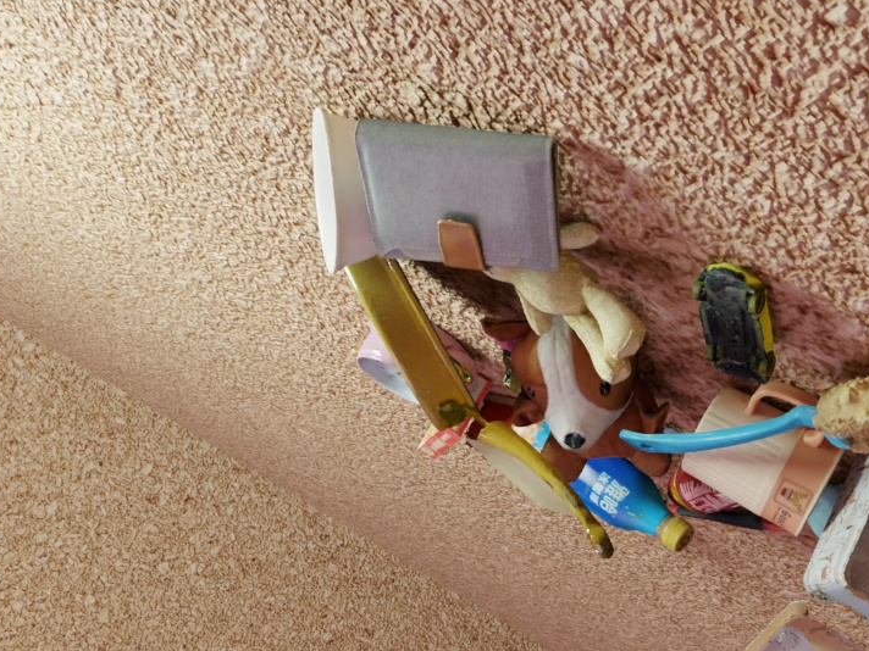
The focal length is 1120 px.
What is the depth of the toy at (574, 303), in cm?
78.8
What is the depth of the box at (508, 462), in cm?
126.1
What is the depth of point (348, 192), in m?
0.778
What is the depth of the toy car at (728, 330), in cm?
75.7
